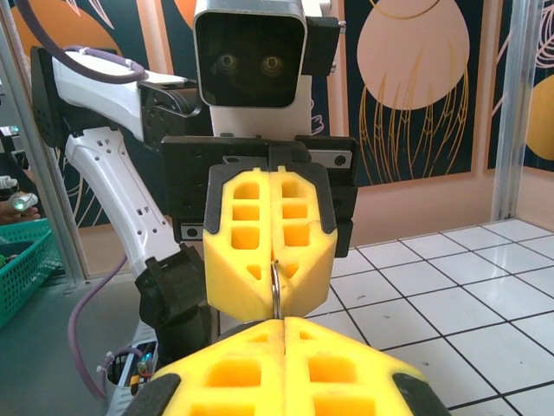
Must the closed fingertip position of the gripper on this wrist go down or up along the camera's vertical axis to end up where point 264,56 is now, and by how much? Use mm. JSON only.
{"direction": "up", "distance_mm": 95}

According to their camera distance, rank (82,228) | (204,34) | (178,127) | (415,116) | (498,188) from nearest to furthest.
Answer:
(204,34), (178,127), (82,228), (415,116), (498,188)

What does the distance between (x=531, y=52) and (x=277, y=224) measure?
88.8 centimetres

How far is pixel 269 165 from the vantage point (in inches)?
5.99

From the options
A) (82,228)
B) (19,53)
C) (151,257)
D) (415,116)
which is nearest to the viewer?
(151,257)

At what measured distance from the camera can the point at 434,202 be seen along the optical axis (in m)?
0.832

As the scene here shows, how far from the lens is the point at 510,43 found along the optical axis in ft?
2.444

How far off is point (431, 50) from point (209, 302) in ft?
2.605

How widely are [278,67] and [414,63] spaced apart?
0.715 m

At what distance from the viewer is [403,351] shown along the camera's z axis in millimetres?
442

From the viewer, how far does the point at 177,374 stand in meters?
0.064

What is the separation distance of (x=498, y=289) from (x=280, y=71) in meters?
0.570

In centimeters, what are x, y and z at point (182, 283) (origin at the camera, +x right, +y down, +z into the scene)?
(-11.4, 8.7, 41.1)

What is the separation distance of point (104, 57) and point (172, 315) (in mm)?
293

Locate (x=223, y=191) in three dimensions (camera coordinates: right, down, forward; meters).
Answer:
(-0.021, -0.008, 0.138)

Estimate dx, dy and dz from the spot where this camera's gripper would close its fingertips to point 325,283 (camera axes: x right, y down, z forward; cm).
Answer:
(1.7, -0.7, 3.9)

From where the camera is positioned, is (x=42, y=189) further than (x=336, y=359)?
Yes

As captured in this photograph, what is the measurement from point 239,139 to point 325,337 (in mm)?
115

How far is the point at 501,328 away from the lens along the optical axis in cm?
46.2

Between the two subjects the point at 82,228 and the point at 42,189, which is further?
the point at 82,228

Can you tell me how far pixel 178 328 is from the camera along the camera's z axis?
16.68 inches

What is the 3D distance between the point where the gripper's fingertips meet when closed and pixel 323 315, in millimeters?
460

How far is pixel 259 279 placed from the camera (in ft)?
0.391

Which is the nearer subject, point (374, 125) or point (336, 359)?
point (336, 359)

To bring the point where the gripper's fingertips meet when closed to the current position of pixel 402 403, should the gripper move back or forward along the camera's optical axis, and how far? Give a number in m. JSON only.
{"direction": "back", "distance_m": 0.039}

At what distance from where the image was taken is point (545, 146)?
0.741 meters

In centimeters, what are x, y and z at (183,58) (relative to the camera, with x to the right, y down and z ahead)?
(-17.9, -29.5, 65.7)
